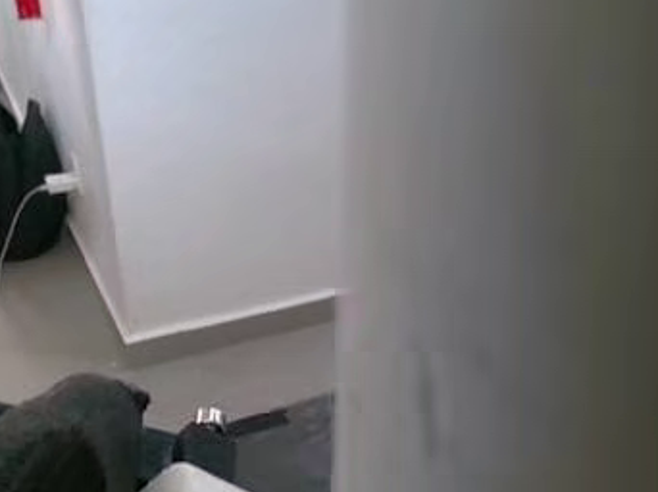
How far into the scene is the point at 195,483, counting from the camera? The camera is 0.084 m from the point at 195,483.
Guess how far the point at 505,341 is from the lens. It's roughly 0.063 m from the lens.
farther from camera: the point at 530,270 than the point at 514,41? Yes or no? no
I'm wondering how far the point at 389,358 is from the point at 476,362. 0.017 m
